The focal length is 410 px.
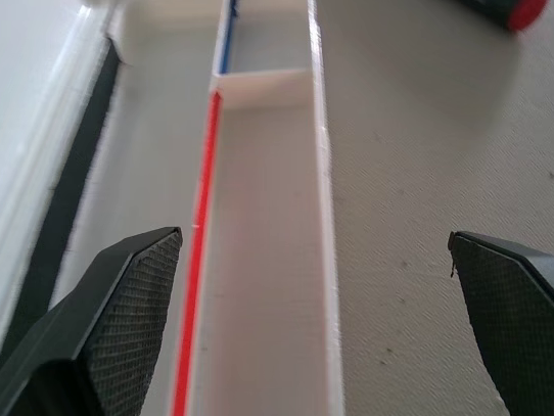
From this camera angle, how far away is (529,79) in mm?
156

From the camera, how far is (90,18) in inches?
6.58

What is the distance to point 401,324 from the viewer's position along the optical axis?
0.368ft

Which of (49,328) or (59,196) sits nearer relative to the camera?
(49,328)

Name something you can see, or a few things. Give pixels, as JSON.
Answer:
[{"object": "shallow tray", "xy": [269, 277]}]

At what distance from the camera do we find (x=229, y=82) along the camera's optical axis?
0.14 meters

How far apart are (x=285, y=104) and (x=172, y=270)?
3.22 inches

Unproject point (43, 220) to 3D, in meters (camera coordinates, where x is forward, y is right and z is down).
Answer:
(0.129, -0.074, 0.004)

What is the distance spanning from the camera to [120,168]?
0.471ft

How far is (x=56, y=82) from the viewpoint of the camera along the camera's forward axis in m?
0.15

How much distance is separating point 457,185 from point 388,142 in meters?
0.03

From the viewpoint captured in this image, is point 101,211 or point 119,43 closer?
point 101,211

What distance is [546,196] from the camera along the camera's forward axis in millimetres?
132

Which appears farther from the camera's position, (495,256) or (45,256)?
(45,256)

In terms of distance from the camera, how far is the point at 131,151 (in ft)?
0.48

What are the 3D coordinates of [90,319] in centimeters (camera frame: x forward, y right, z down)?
(6.1, -2.8, 1.7)

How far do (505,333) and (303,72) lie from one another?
0.344ft
